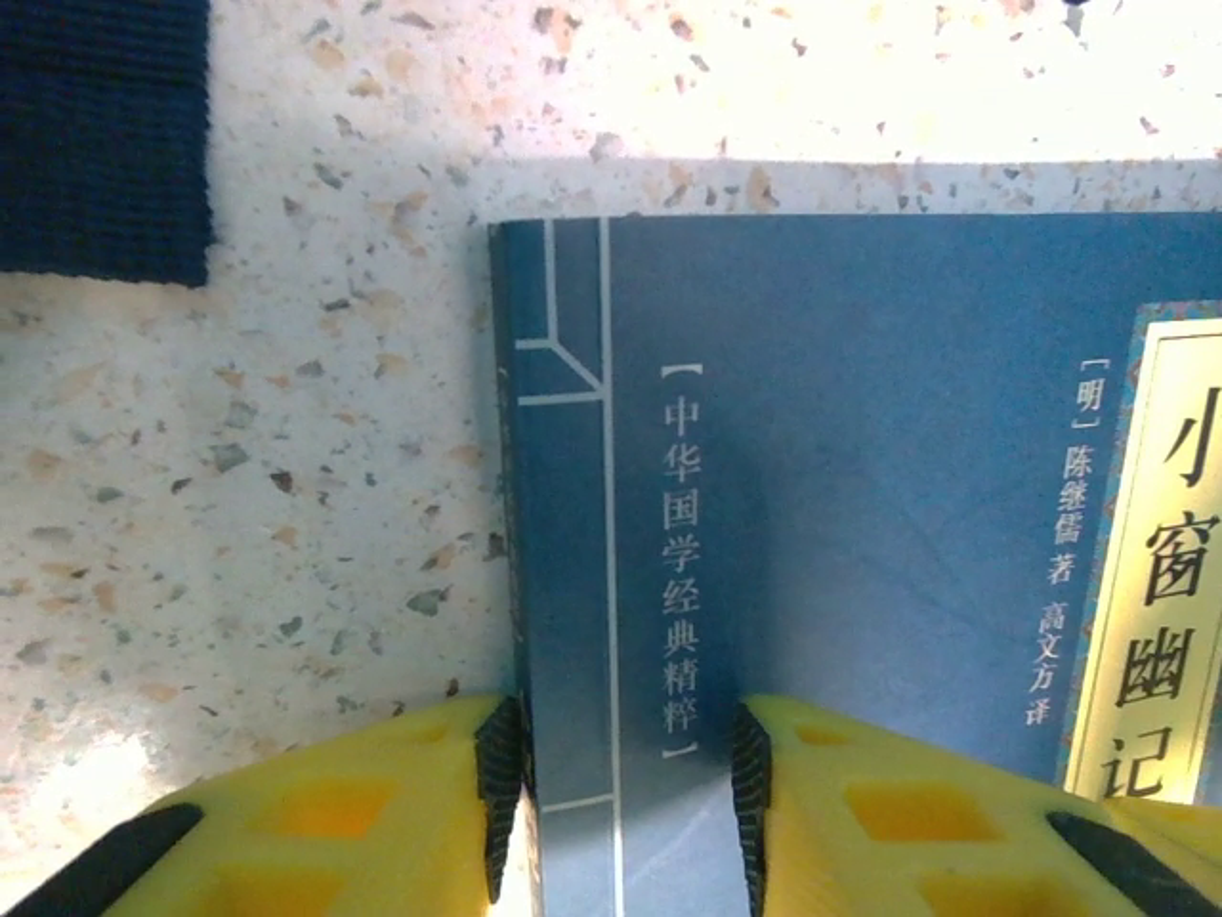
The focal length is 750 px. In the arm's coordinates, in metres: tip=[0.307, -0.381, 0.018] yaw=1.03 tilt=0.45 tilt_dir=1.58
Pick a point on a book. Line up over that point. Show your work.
Book: at (881, 469)
Spot straight below the gripper: (621, 730)
Error right in the picture ≈ 0.032 m
Error up in the picture ≈ 0.033 m
Picture right, in the arm's axes = (cos(yaw), sin(yaw)) = (cos(1.03), sin(1.03)) = (0.515, 0.857)
Picture up, in the arm's axes = (-sin(yaw), cos(yaw)) = (-0.857, 0.515)
Move = error right · picture right + error up · picture up = 0.032 · (0.515, 0.857) + 0.033 · (-0.857, 0.515) = (-0.012, 0.044) m
New position = tip + move = (0.307, -0.381) + (-0.012, 0.044) = (0.295, -0.337) m
Distance to move = √((-0.012)² + 0.044²) = 0.046 m
Already lined up (within 0.02 m)? 0.046 ≥ 0.02, so no
